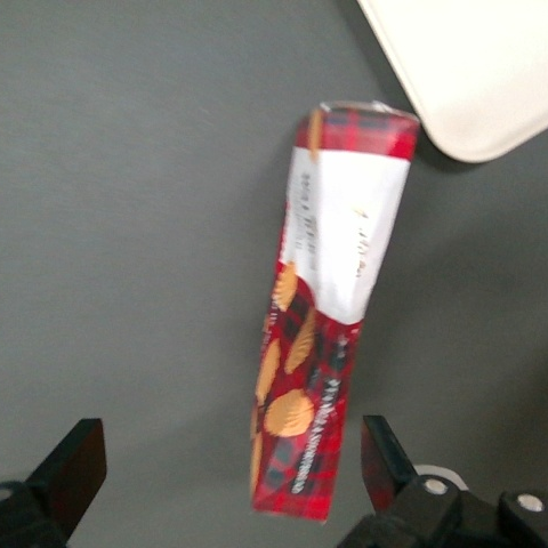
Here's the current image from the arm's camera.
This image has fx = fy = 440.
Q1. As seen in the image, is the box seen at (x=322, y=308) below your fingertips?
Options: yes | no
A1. no

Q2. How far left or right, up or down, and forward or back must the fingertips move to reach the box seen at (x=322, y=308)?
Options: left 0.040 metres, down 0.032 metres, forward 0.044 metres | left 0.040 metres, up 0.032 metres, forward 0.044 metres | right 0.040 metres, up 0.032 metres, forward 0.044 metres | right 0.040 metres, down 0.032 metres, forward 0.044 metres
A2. right 0.040 metres, up 0.032 metres, forward 0.044 metres

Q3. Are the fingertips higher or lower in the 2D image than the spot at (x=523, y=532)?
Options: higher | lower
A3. higher

